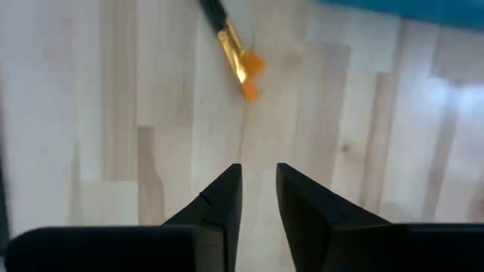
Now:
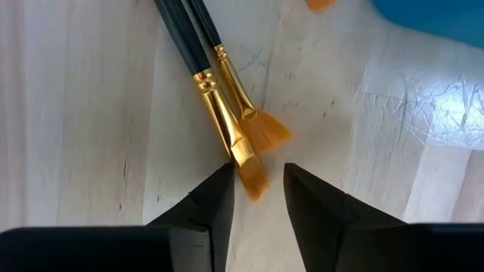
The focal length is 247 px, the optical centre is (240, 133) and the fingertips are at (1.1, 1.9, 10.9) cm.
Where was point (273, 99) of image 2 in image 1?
[257, 46]
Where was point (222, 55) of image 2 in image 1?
[229, 24]
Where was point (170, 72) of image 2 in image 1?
[204, 33]
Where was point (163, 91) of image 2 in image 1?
[201, 43]
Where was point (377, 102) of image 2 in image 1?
[315, 46]
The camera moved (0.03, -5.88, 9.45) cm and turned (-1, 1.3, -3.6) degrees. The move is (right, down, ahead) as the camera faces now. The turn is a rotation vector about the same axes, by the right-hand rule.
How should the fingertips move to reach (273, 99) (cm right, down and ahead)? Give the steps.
Match in image 1: (257, 46)
Lens distortion: small
Corrected for the turn = (257, 46) rotated by (1, -1.3, 3.6) degrees = (257, 42)
Parallax in y = 42 - 99 = -57 px
Pixels from centre = 42 - 133 = -91 px
Depth = (focal length * move down - pixels from centre * move ahead) / parallax = (247 * (-5.88) - (-91) * 9.45) / (-57) = (-1452.36 - (-859.95)) / (-57) = -592.41 / (-57) = 10.4 cm
Right of the camera = (x - centre x) * depth / focal length = (273 - 240) * 10.4 / 247 = 1.4 cm
Down from the camera = (y - centre y) * depth / focal length = (99 - 133) * 10.4 / 247 = -1.4 cm
Offset = (right, down, depth) - fingertips = (1.4, -1.4, 10.4) - (1.1, 1.9, 10.9) = (0.3, -3.3, -0.5) cm
Would the fingertips close on that exact spot? no
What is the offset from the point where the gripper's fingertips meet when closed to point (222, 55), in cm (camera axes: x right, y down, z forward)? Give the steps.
Match in image 1: (229, 24)
Lens distortion: small
Corrected for the turn = (229, 24) rotated by (1, -1.3, 3.6) degrees = (230, 18)
Parallax in y = 18 - 55 = -37 px
Pixels from centre = 18 - 133 = -115 px
Depth = (focal length * move down - pixels from centre * move ahead) / parallax = (247 * (-5.88) - (-115) * 9.45) / (-37) = (-1452.36 - (-1086.75)) / (-37) = -365.61 / (-37) = 9.9 cm
Right of the camera = (x - centre x) * depth / focal length = (222 - 240) * 9.9 / 247 = -0.7 cm
Down from the camera = (y - centre y) * depth / focal length = (55 - 133) * 9.9 / 247 = -3.1 cm
Offset = (right, down, depth) - fingertips = (-0.7, -3.1, 9.9) - (1.1, 1.9, 10.9) = (-1.8, -5.0, -1.0) cm
Would the fingertips close on that exact spot? no
